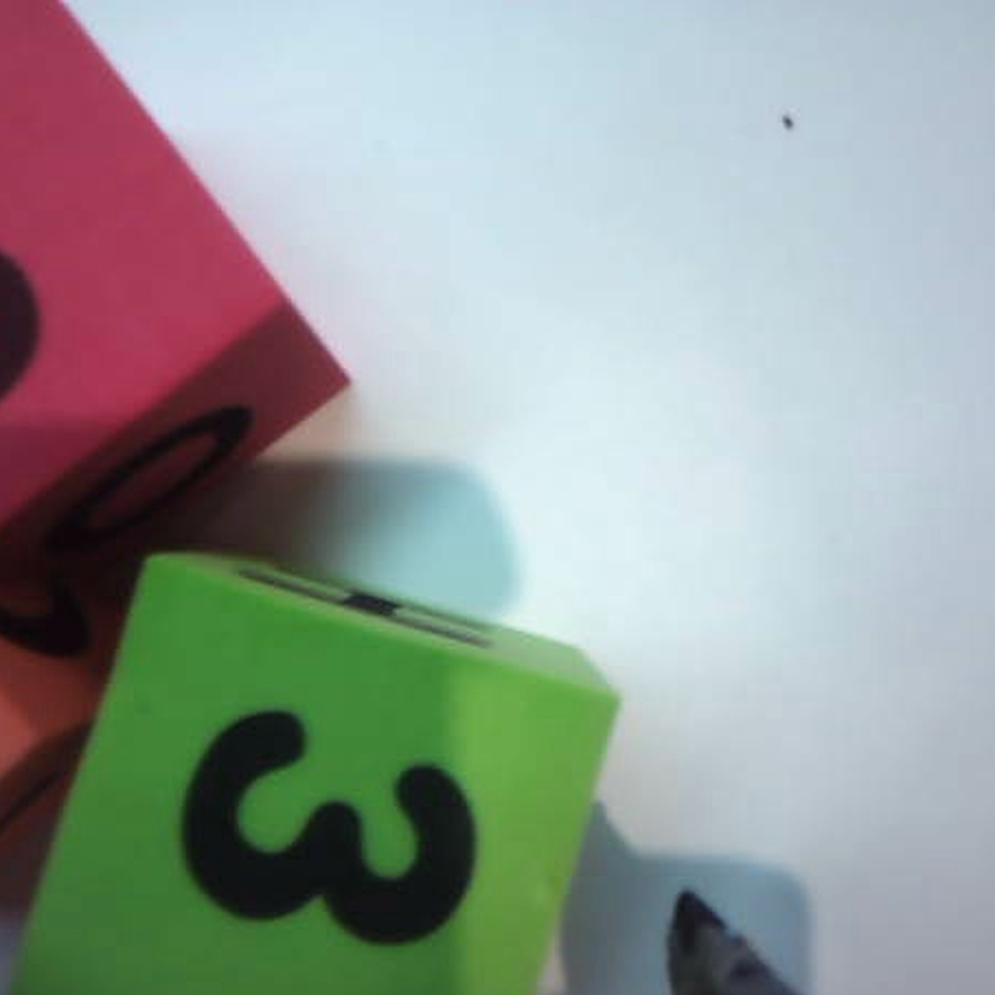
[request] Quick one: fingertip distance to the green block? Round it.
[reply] 1 cm
